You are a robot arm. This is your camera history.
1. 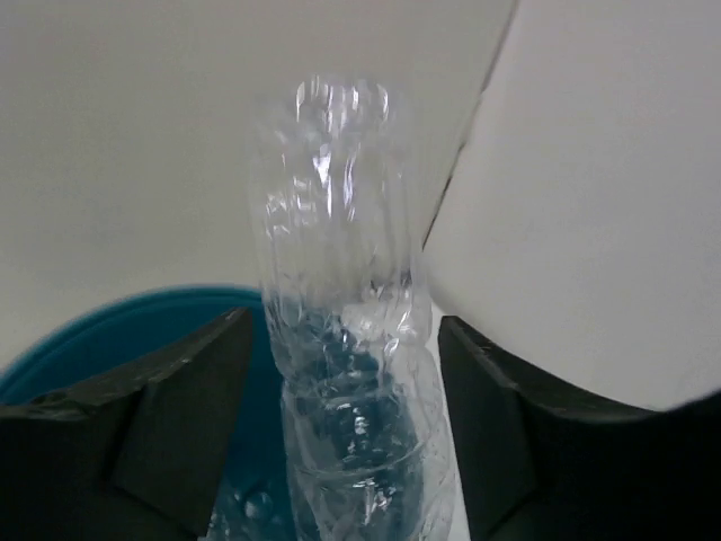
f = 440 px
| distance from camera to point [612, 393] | 59.2 cm |
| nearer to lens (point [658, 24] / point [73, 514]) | point [73, 514] |
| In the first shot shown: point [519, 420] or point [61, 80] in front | point [519, 420] |
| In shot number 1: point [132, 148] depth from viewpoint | 40.0 cm |
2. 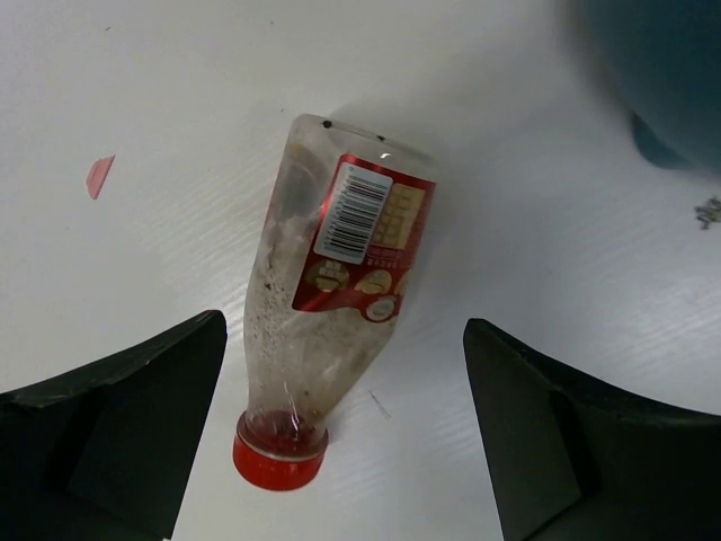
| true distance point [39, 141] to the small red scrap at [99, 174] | 3.2 cm |
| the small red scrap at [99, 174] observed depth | 20.4 cm |
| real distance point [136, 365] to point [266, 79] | 14.2 cm |
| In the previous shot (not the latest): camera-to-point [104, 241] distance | 44.0 cm |
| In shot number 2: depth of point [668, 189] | 18.5 cm |
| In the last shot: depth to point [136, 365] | 9.6 cm |
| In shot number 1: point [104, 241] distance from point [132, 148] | 10.4 cm |
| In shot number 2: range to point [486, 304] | 19.9 cm |
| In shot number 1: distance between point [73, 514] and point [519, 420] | 7.0 cm |
